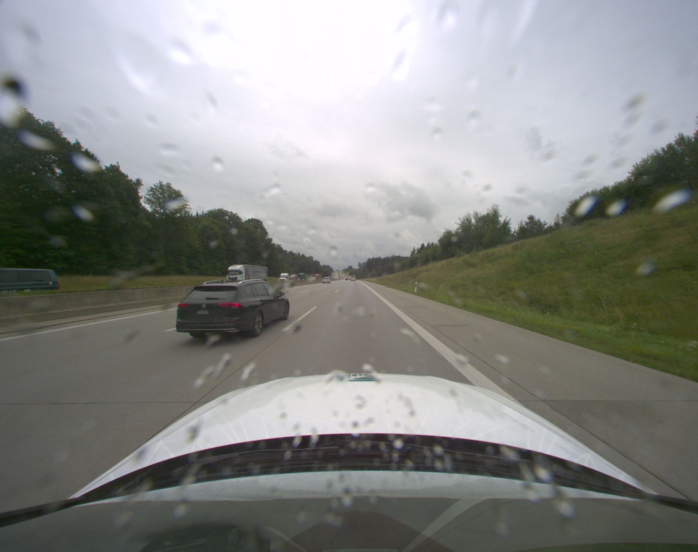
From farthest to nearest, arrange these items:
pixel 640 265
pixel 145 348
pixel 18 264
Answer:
pixel 18 264
pixel 640 265
pixel 145 348

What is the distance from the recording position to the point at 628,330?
25.2ft

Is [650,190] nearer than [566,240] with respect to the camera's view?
No

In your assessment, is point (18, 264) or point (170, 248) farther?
point (170, 248)

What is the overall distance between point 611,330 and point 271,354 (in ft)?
31.9

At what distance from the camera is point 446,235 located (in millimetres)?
64070

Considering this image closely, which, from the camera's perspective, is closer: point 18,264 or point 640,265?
point 640,265

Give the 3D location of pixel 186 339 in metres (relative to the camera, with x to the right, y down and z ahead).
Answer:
(-2.56, 0.99, 4.00)

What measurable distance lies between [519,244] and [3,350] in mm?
35545

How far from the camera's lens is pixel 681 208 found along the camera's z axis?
1681 cm

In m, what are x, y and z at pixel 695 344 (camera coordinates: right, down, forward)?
(7.70, 1.56, 5.88)

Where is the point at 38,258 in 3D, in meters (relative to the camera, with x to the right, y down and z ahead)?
(-46.00, -2.25, 38.11)

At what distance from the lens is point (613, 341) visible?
5838mm

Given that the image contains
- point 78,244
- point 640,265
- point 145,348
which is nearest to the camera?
point 145,348

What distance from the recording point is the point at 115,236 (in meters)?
50.7

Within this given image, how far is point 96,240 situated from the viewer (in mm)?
47940

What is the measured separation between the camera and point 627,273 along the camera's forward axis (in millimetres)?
11451

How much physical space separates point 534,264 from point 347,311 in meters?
14.4

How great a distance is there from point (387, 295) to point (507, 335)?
48.4 feet

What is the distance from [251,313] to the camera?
6225 mm

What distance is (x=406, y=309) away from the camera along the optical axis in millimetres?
12060

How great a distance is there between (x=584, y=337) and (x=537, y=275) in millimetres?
11903

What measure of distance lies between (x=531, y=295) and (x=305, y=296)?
15.1 m
